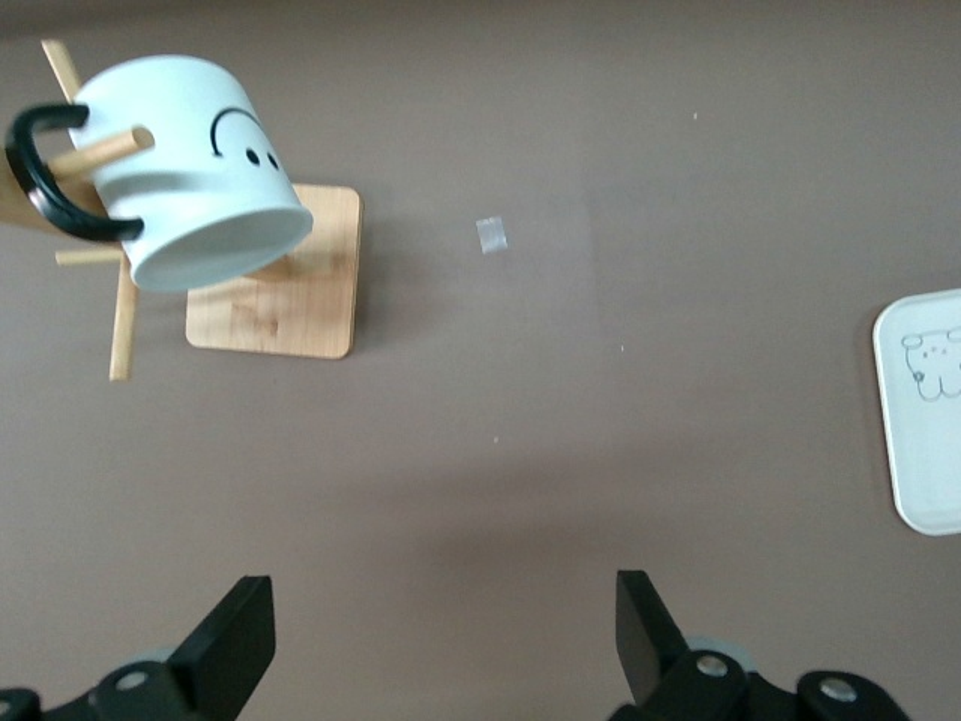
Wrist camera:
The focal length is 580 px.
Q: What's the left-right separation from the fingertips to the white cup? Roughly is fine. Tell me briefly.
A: Roughly 109 mm to the left for the white cup.
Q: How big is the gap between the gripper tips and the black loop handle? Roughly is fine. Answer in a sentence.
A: I'd put it at 227 mm.
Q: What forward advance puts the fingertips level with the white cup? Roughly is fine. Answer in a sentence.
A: It's 99 mm.
